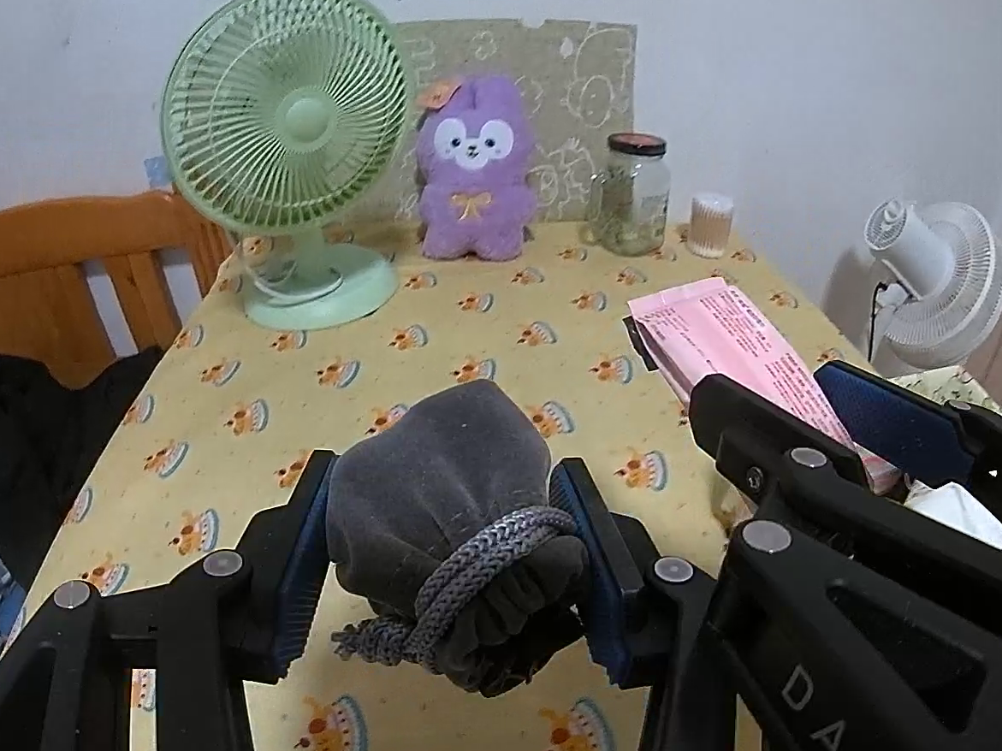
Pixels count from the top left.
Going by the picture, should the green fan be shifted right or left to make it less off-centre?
right
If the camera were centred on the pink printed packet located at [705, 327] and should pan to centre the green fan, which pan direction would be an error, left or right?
right
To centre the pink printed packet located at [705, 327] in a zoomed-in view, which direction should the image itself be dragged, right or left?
left
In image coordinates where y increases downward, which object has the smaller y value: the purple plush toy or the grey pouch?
the purple plush toy
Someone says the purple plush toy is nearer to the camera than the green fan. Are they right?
no
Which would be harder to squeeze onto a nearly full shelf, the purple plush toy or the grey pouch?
the purple plush toy
